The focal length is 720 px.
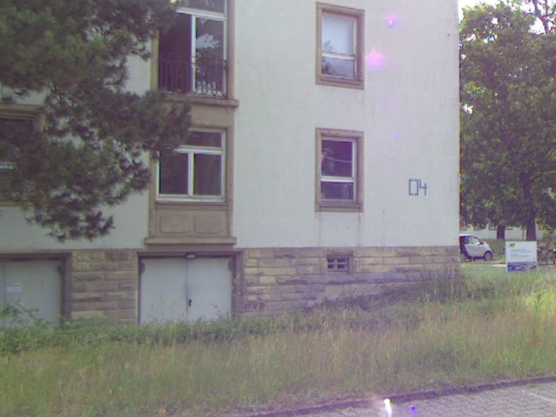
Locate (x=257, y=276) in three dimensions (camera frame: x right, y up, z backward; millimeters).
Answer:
(-479, -1748, -19713)

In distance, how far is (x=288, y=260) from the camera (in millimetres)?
20037

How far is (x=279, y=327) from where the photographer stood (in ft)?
29.1

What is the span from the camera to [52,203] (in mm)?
12386

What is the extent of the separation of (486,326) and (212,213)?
11950 millimetres

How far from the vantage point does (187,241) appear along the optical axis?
19.0 meters

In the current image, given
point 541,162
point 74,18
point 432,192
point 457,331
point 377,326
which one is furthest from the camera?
point 541,162

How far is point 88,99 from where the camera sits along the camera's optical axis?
42.2 ft

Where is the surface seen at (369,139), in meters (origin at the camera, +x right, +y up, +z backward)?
(2.70, 1.94, -21.00)

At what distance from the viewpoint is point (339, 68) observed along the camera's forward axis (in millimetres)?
24117

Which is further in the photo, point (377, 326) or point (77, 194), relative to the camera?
point (77, 194)

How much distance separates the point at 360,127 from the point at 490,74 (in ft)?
58.7

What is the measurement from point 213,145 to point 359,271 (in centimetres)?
537

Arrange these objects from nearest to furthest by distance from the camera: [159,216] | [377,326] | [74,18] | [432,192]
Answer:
[377,326], [74,18], [159,216], [432,192]

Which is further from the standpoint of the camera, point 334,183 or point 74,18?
point 334,183

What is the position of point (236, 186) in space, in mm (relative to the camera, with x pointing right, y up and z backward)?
(-1023, 561, -19557)

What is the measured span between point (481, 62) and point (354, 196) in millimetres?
15258

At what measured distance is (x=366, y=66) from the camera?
21.0 metres

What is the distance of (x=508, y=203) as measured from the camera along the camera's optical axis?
34.9 meters

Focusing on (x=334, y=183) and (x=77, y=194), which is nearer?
(x=77, y=194)

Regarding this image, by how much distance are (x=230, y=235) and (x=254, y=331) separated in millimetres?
9784

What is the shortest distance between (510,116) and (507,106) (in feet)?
22.6

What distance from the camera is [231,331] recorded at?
377 inches
